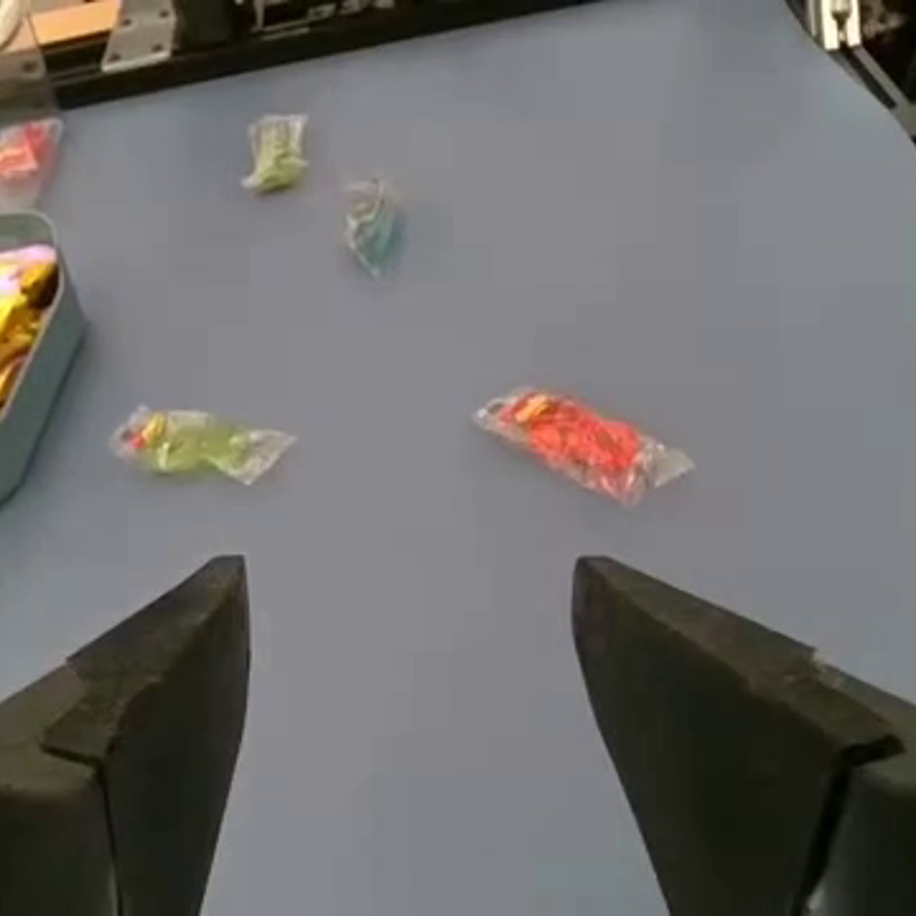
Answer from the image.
Give me the range from the camera to the candy at x=594, y=446. Tell me briefly. The camera sees the candy at x=594, y=446 at a depth of 32.2 centimetres.
Need to know how long the candy at x=594, y=446 is before moving on. Tell me briefly. In the real world, the longest dimension of the candy at x=594, y=446 is about 7.6 centimetres.
